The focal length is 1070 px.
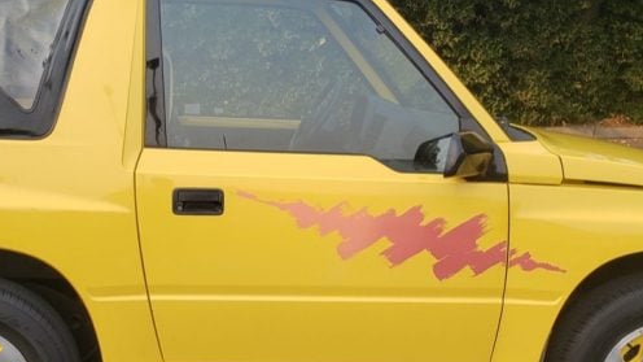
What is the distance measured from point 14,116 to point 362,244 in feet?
4.07

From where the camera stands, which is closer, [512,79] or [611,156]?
[611,156]

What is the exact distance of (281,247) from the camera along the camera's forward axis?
11.7ft

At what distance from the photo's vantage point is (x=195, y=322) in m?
3.60

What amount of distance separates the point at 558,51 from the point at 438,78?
10.9 m

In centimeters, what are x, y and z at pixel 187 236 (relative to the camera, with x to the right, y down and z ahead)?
(-45, 19, 352)

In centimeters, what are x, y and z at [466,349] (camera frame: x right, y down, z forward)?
(51, 59, 378)

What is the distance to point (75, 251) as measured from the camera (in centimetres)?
348

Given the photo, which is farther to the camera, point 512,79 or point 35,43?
point 512,79

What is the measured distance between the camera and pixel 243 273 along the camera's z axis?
11.7 ft

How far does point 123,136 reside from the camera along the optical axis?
11.6 feet

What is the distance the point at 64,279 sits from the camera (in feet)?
11.9

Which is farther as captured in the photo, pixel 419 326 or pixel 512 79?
pixel 512 79

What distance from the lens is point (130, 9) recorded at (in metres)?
3.62

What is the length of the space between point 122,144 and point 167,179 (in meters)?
0.20

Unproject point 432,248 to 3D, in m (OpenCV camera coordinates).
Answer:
(0.37, 0.23, 3.66)

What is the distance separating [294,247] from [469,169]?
0.63 meters

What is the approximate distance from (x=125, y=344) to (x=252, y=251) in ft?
1.78

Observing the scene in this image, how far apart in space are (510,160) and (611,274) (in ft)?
2.13

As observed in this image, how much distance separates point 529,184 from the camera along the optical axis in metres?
3.72

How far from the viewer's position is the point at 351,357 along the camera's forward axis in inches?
146
